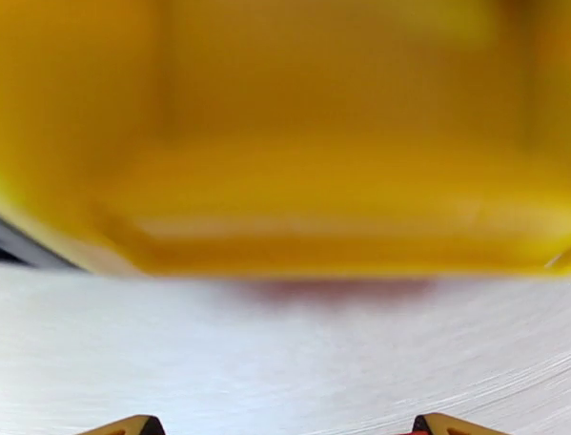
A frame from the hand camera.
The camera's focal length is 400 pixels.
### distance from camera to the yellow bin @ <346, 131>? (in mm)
98 mm, roughly.

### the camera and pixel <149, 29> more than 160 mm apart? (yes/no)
No

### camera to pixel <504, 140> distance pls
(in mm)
Around 95 mm.

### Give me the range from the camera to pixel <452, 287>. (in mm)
Maybe 112 mm.

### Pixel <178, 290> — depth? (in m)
Pixel <178, 290> sits about 0.119 m away.

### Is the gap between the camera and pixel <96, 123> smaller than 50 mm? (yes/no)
No

